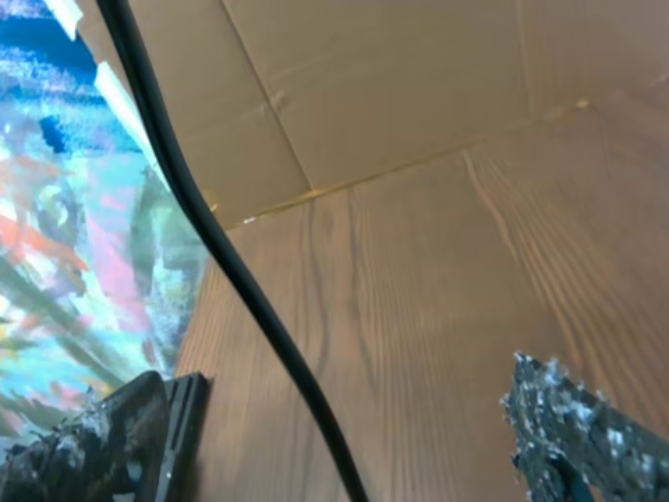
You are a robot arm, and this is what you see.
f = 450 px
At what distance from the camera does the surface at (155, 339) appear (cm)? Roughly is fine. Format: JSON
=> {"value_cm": 103}
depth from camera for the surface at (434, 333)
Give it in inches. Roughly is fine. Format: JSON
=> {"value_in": 19}
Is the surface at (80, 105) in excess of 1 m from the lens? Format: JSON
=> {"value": false}
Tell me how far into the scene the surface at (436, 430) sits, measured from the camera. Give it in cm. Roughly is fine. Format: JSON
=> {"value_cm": 40}
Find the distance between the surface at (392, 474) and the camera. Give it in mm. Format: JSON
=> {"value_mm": 381}
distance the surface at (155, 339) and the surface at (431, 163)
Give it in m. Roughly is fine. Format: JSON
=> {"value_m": 0.72}
